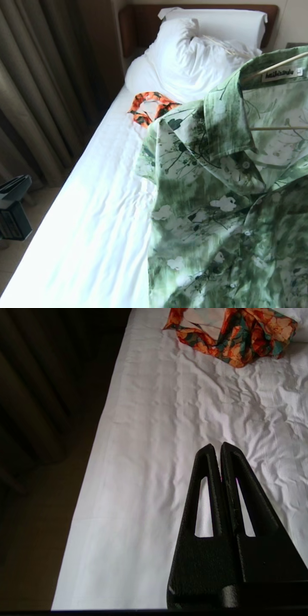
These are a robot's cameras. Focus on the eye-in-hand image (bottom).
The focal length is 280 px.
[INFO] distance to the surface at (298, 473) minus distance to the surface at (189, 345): -33 centimetres.
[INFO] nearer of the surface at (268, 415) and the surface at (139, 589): The surface at (139, 589).
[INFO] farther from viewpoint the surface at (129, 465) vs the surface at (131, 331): The surface at (131, 331).
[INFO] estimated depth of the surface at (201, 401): 80 centimetres.
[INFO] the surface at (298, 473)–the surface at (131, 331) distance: 81 centimetres.
